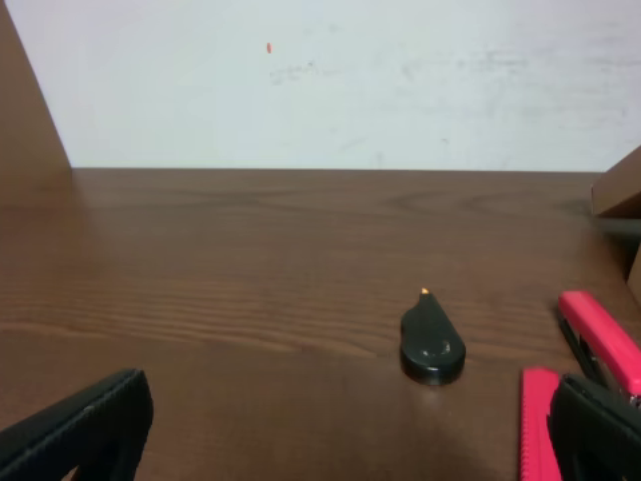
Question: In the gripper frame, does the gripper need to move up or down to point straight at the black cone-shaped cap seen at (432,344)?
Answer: down

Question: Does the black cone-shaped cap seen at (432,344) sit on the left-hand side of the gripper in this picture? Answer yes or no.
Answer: no

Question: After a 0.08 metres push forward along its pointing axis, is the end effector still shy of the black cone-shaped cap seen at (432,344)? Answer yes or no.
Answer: yes

